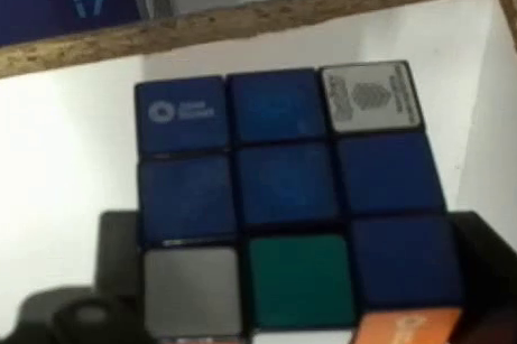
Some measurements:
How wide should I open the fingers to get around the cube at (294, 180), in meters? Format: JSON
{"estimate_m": 0.019}
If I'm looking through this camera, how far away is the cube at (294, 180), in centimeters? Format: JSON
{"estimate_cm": 16.1}
